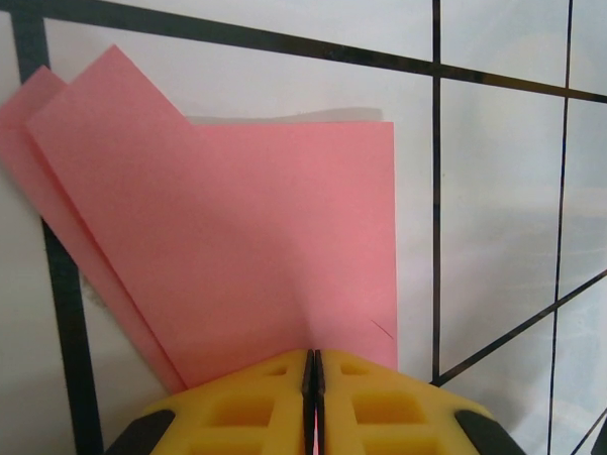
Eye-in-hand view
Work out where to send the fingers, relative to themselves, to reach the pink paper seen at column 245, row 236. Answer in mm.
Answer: Left: 14 millimeters / up: 34 millimeters / forward: 2 millimeters.
